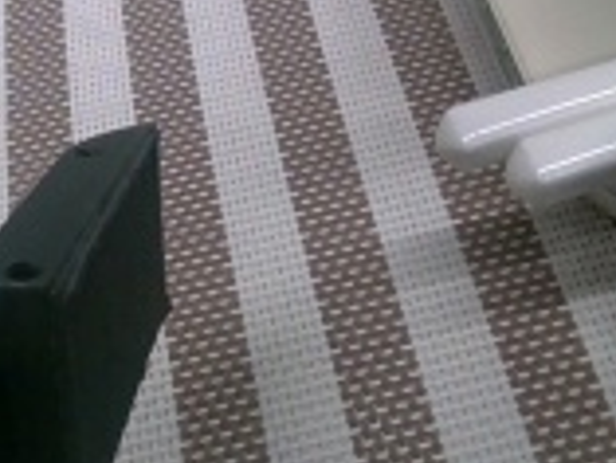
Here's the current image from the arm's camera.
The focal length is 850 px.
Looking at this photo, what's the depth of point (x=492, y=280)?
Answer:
The camera is 13cm from point (x=492, y=280).
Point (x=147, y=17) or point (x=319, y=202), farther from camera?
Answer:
Point (x=147, y=17) lies farther out.
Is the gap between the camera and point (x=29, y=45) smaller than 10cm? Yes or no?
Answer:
no
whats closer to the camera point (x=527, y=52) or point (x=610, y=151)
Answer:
Going with point (x=610, y=151).
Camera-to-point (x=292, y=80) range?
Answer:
Its depth is about 15cm.
